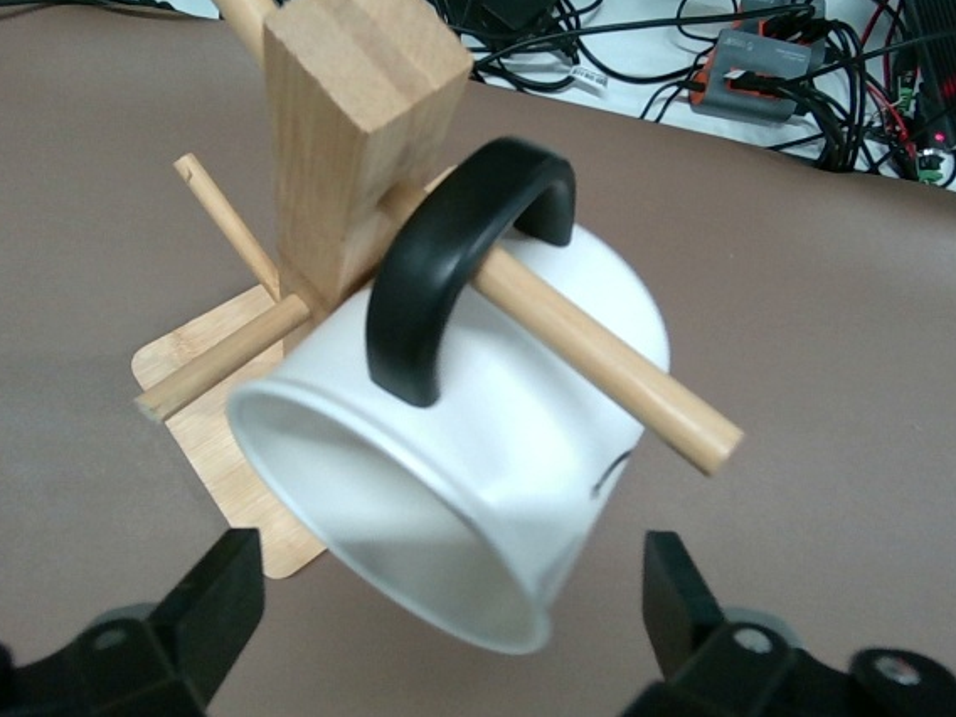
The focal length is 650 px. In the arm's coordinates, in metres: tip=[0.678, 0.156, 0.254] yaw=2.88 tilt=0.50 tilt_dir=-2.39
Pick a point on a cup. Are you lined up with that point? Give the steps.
Cup: pixel (472, 465)
Where the gripper would land: (421, 562)
Error right in the image ≈ -0.003 m
Error up in the image ≈ 0.021 m
Image right, in the arm's axes = (cos(yaw), sin(yaw)) = (cos(2.88), sin(2.88)) = (-0.966, 0.259)
Image up, in the arm's axes = (-sin(yaw), cos(yaw)) = (-0.259, -0.966)
Move = error right × image right + error up × image up = -0.003 × (-0.966, 0.259) + 0.021 × (-0.259, -0.966) = (-0.003, -0.021) m
Target = tip + move = (0.678, 0.156) + (-0.003, -0.021) = (0.675, 0.135) m
Length of the move = √((-0.003)² + (-0.021)²) = 0.021 m
Lined up (within 0.02 m)? 0.021 ≥ 0.02, so no
